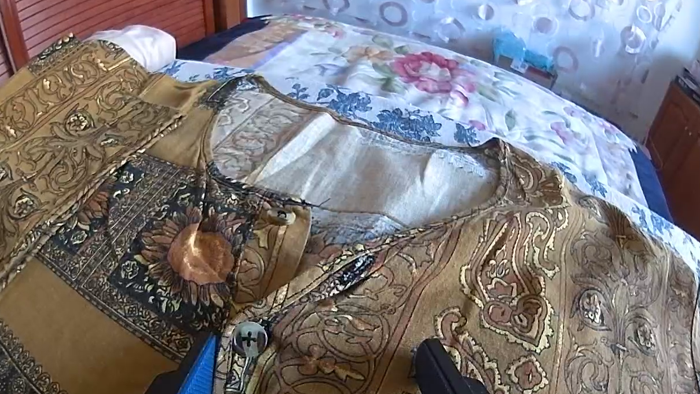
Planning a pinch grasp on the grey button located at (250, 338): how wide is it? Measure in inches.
0.5 in
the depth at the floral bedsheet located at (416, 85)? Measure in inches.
32.3 in
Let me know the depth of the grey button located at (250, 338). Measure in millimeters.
112 mm
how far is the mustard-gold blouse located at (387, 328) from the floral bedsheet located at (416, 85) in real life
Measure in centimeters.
85.7 cm
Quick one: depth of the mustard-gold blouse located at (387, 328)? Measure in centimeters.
12.2 cm
